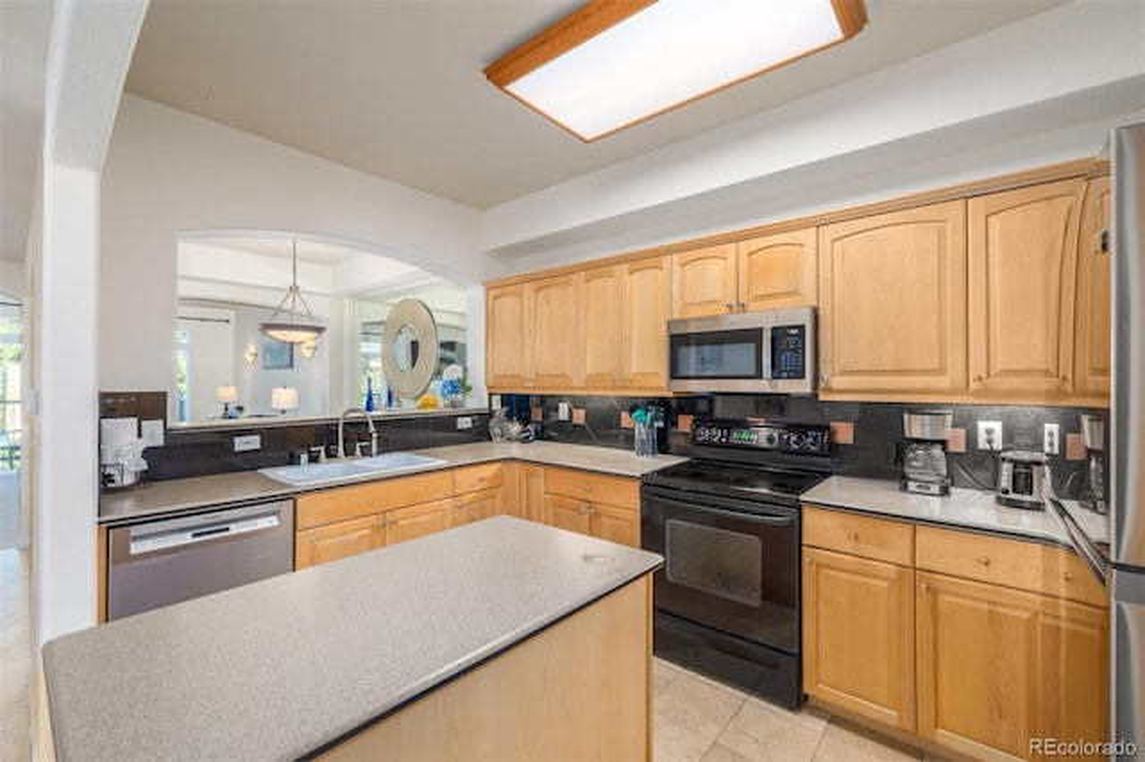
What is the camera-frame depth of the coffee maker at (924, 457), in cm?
210.5
